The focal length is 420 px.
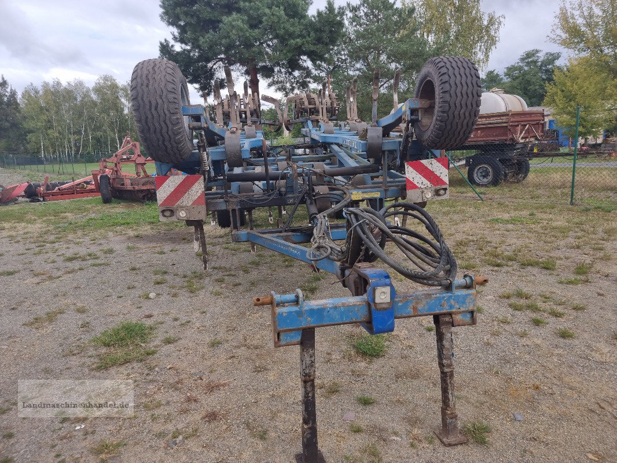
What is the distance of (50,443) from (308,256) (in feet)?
5.81

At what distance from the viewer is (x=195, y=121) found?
4.06 metres

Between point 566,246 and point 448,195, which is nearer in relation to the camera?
point 448,195

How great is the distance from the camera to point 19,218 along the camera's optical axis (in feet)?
33.8

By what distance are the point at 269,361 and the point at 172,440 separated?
0.88m

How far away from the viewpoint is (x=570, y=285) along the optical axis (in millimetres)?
3992

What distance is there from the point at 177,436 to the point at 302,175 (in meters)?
2.76

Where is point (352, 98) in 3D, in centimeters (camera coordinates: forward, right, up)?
(621, 65, 198)

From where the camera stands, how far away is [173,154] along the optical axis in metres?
3.73

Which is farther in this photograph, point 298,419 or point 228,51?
point 228,51

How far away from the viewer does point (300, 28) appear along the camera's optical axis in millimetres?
17219

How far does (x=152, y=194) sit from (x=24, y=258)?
6.33 meters

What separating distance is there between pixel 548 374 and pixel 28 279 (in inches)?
219

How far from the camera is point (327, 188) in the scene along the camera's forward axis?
13.4 feet

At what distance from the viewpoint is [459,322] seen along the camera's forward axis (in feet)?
6.44

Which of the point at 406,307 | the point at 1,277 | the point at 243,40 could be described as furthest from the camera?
the point at 243,40

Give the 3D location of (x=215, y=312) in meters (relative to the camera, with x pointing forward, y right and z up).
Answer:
(3.83, -0.86, -0.74)

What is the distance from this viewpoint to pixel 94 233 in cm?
806

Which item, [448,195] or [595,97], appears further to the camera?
[595,97]

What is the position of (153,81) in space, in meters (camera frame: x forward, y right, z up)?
(3.50, -1.31, 1.26)

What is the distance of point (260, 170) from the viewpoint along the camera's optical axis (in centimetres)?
504

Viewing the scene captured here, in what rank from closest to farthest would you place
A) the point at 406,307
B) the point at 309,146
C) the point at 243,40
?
the point at 406,307
the point at 309,146
the point at 243,40

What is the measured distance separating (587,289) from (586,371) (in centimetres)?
160
